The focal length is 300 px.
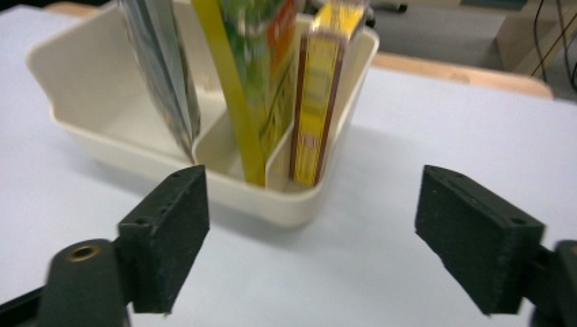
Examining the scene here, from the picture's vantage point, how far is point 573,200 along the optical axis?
0.23 metres

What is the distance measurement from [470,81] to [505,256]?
14.65 inches

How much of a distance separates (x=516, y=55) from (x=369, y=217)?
1.56 meters

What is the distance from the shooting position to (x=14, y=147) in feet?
0.90

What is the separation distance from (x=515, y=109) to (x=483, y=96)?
0.03 meters

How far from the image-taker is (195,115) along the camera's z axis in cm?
19.5

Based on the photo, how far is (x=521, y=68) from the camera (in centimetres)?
125.5

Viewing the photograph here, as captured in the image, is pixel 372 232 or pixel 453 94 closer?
pixel 372 232

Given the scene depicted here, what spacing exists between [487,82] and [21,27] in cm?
65.3

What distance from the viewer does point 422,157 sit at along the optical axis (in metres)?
0.26

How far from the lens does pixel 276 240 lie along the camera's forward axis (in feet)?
0.69

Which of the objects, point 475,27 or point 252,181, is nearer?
point 252,181

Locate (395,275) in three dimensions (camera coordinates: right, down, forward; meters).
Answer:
(0.070, 0.074, 0.193)

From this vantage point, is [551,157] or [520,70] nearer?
[551,157]

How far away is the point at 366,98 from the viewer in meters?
0.32

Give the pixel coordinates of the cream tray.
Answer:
(102, 128)

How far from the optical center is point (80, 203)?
0.23m

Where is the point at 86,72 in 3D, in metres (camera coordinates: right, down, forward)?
(-0.170, -0.076, 0.247)
